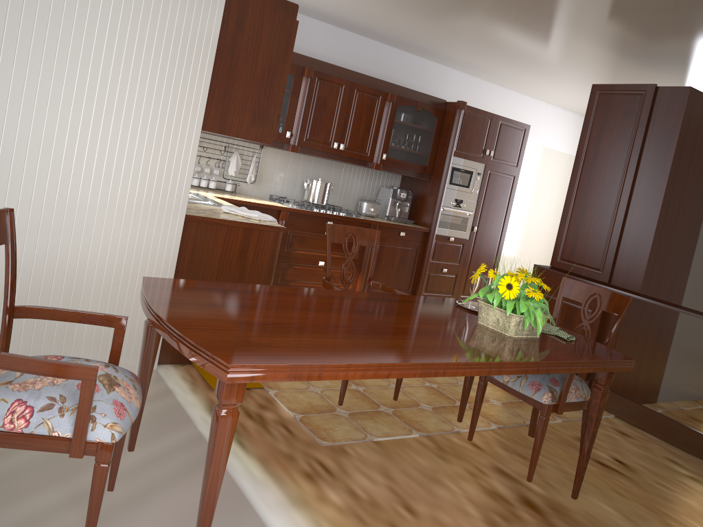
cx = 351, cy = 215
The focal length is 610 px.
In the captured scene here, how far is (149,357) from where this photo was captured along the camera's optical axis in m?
1.90

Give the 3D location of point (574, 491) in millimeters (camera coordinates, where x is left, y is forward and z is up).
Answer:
(-820, 2227, -1016)

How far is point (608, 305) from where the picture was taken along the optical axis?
2539mm

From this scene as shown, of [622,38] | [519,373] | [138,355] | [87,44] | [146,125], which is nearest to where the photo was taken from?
[519,373]

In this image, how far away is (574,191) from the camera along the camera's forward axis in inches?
179

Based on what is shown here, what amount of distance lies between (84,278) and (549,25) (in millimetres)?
3320

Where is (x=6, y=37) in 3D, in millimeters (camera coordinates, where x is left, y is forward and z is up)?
(1170, 2058, 603)

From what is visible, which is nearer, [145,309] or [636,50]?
[145,309]

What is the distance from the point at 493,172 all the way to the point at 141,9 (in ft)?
13.9

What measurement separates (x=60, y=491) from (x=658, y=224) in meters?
3.71

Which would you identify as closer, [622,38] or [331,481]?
[331,481]

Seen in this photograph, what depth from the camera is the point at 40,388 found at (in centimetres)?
139

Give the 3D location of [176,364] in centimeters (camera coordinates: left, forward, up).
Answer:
(94, 328, -81)

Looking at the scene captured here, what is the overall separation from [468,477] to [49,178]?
2.15 m

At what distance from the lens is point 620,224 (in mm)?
4200

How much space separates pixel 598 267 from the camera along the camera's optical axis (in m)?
4.30

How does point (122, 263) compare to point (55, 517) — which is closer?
point (55, 517)

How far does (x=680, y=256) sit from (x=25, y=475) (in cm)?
409

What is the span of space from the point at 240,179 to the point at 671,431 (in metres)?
3.67

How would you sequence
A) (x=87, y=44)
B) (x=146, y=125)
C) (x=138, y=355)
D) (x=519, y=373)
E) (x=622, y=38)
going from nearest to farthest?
(x=519, y=373) < (x=87, y=44) < (x=146, y=125) < (x=138, y=355) < (x=622, y=38)

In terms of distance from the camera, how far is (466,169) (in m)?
5.88

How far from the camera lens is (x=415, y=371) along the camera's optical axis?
160 centimetres

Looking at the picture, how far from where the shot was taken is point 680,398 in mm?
4606
